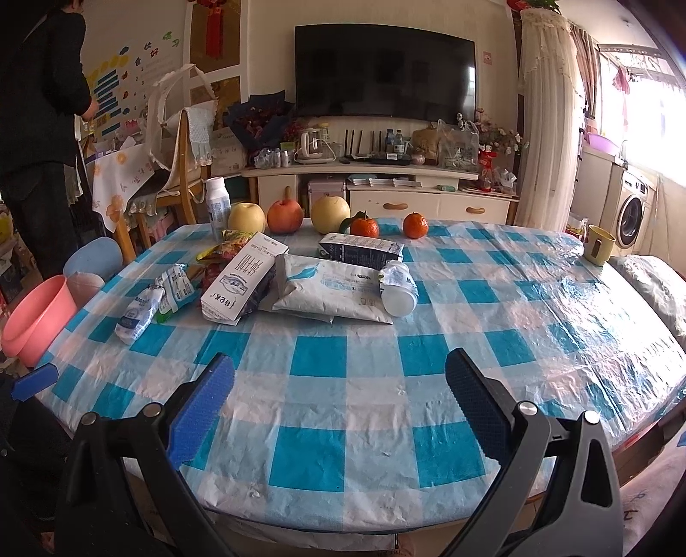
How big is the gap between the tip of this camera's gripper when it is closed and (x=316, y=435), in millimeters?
111

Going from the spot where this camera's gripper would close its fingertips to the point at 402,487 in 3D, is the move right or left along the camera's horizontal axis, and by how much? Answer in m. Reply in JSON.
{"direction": "right", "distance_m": 0.046}

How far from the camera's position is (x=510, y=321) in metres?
0.293

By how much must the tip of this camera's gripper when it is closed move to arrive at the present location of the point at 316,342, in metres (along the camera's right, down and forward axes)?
(-0.026, 0.032, 0.153)

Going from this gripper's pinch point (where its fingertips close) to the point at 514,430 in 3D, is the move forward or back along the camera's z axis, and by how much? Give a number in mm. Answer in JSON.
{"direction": "back", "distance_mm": 73}

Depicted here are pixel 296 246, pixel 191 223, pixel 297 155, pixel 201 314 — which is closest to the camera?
pixel 201 314

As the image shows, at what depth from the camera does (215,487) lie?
5.40 inches

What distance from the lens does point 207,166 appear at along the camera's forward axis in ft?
5.000

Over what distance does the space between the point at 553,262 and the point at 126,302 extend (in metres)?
0.831

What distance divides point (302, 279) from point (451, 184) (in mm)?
1517

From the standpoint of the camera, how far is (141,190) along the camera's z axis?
1.238 metres

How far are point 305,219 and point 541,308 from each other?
524mm

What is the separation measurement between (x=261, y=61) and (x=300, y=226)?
5.285 ft

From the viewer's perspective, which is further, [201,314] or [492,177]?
[492,177]

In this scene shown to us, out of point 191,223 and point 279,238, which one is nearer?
point 279,238

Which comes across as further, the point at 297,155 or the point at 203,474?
the point at 297,155

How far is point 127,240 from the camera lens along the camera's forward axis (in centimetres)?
117.7

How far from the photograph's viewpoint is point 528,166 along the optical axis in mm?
1297

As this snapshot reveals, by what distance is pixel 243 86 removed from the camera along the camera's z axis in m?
1.356

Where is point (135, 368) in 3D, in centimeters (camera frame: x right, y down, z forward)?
(-24.1, 10.5, 22.9)

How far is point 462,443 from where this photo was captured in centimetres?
17.1

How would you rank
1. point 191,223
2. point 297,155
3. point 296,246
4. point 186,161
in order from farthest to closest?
point 297,155 → point 191,223 → point 186,161 → point 296,246

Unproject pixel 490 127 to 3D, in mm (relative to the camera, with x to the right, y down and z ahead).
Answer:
(1090, -1094, 1430)

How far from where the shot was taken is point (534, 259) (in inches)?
17.28

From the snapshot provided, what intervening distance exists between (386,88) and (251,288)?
1684mm

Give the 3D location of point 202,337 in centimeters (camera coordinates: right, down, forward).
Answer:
(-16.6, 7.0, 28.2)

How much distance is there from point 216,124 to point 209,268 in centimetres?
166.1
